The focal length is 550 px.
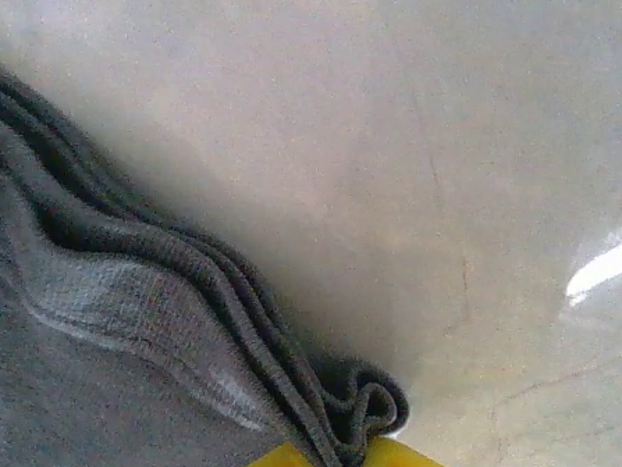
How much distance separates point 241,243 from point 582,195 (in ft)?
0.16

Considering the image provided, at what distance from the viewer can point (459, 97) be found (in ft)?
0.20

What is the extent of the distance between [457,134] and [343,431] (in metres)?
0.05

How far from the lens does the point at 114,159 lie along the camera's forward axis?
8.4 centimetres

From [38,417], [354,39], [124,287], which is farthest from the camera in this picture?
[38,417]

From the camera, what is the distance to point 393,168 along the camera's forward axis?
0.07m

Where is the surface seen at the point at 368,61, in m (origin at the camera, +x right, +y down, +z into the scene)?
(0.007, -0.020, 0.064)

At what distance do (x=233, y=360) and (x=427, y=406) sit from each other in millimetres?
35

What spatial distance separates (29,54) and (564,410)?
0.311 feet

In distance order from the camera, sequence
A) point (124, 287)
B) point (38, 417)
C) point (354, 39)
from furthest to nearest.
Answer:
point (38, 417) > point (124, 287) > point (354, 39)

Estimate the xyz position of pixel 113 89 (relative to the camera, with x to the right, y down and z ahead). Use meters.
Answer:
(-0.027, -0.020, 0.077)

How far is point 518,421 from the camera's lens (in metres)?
0.09

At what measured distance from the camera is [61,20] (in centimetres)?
7.4

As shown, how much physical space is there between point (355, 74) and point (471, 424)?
62mm

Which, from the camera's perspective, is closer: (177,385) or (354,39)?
(354,39)

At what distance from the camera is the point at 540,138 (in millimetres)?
62

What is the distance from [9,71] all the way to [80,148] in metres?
0.01

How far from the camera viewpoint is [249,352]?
0.08 meters

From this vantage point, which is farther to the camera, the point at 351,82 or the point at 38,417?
the point at 38,417

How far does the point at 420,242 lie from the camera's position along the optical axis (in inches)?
2.93

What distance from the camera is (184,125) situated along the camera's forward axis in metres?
0.08

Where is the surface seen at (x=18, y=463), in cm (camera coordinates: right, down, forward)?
(-6.0, 4.7, 11.1)

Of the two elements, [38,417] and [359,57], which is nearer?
[359,57]
